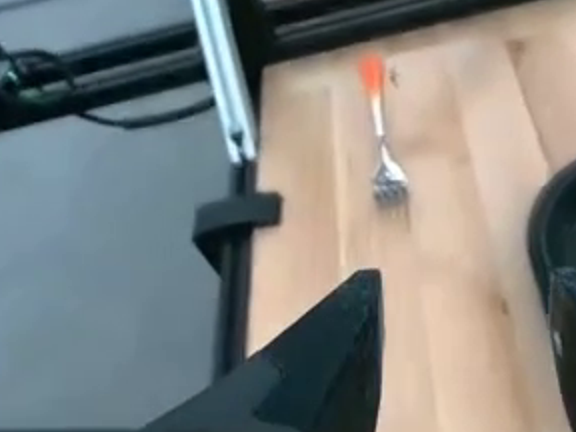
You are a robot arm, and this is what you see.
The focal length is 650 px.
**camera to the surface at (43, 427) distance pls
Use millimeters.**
Around 1503mm.

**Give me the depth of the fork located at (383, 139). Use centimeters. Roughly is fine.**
Around 47cm.

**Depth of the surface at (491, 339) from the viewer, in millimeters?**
Around 341mm.

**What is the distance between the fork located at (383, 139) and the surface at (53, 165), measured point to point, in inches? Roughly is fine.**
Around 72in.

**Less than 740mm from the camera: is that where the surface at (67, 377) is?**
No.

